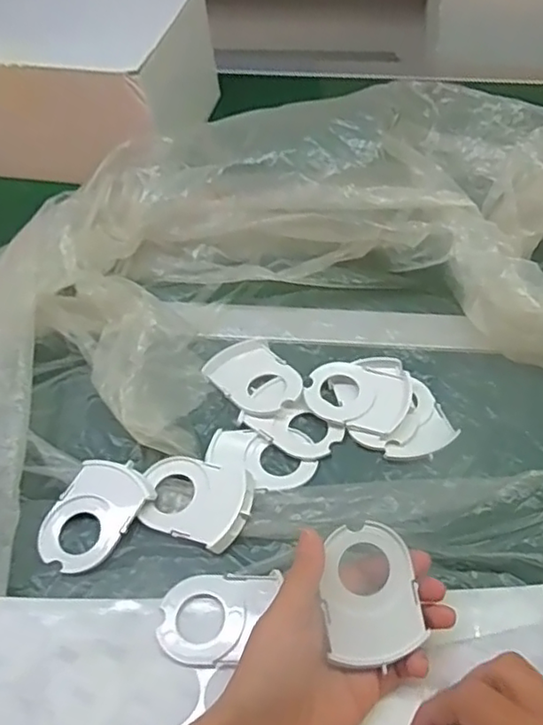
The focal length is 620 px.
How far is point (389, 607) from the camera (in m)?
0.349
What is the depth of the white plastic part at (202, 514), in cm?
42.0
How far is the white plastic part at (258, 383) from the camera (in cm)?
48.4
